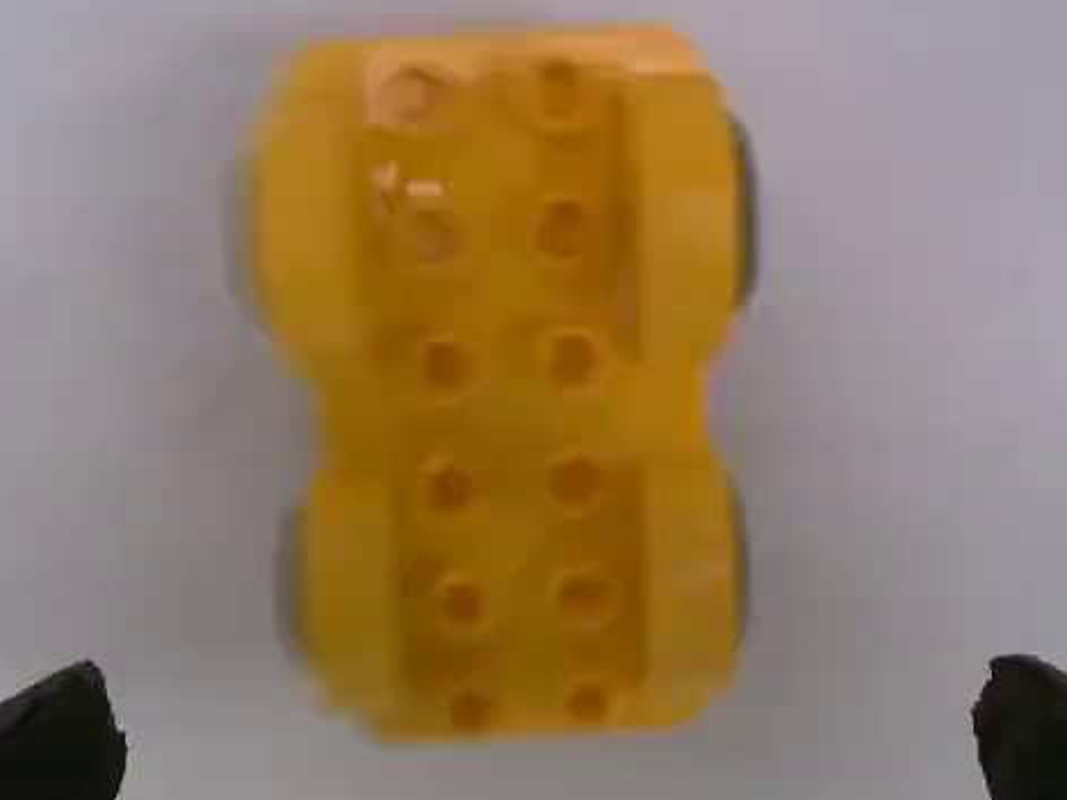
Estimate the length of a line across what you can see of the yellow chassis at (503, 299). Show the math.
Real size ≈ 9.3 cm
Edges: (486, 30), (532, 735)
Size in pixels = √((532 - 486)² + (735 - 30)²) = 706 px
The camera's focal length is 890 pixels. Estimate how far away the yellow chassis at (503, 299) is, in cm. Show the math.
Depth = focal length · real size / size in pixels = 890 · 9.3 / 706 = 11.7 cm
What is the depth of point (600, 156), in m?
0.11
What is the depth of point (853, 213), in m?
0.13
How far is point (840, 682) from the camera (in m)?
0.15
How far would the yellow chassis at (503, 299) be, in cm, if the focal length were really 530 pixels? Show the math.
Depth = focal length · real size / size in pixels = 530 · 9.3 / 706 = 7.0 cm
